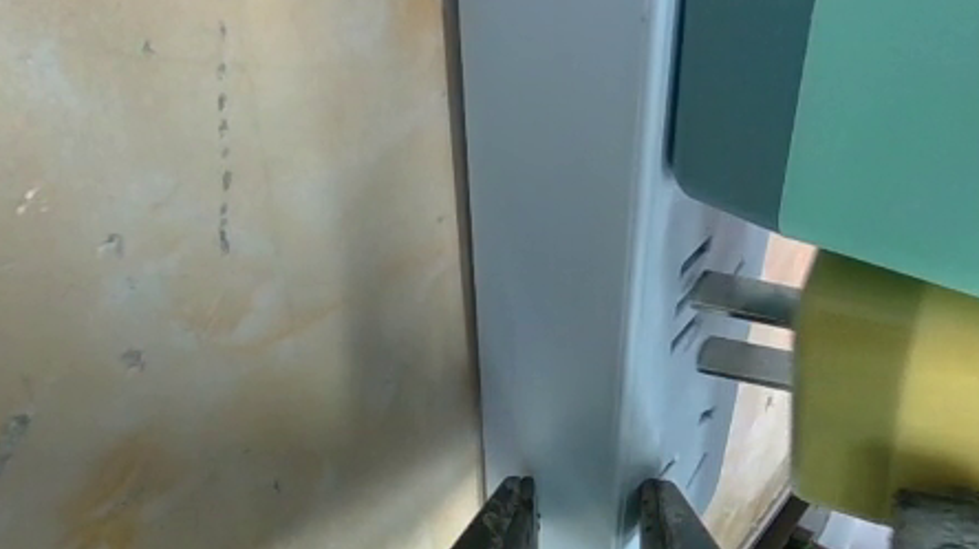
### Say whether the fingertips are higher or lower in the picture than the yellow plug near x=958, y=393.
Lower.

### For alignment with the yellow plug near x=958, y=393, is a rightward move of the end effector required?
Yes.

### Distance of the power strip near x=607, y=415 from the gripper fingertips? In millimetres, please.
25 millimetres.

